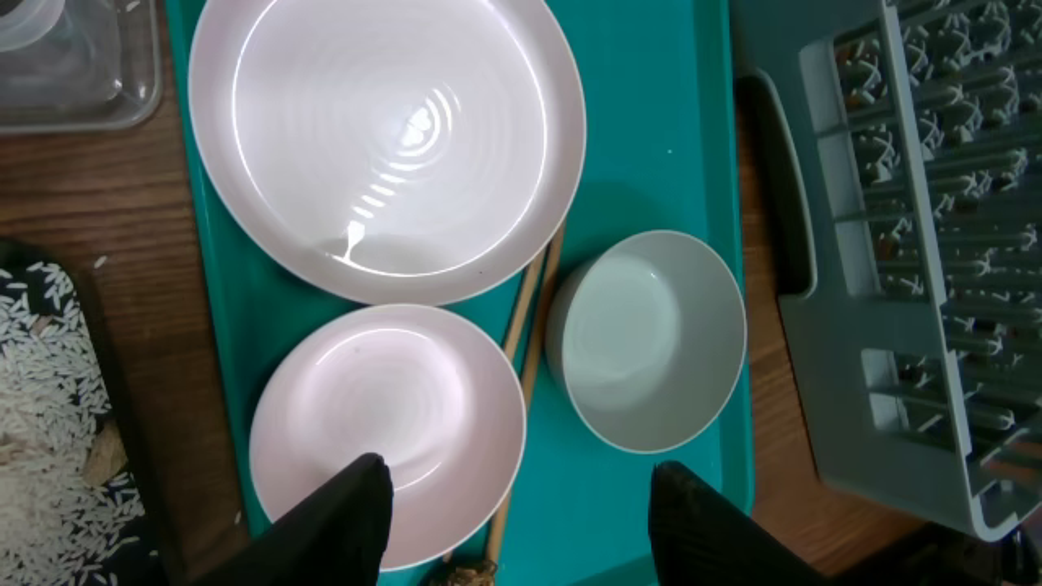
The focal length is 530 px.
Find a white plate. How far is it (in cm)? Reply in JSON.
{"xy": [388, 111], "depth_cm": 26.1}
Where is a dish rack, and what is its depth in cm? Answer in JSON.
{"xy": [899, 82], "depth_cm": 26.5}
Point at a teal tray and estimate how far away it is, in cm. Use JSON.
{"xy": [648, 46], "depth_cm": 32.1}
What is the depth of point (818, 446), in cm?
39.7
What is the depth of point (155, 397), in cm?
23.8
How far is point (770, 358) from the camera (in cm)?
38.2
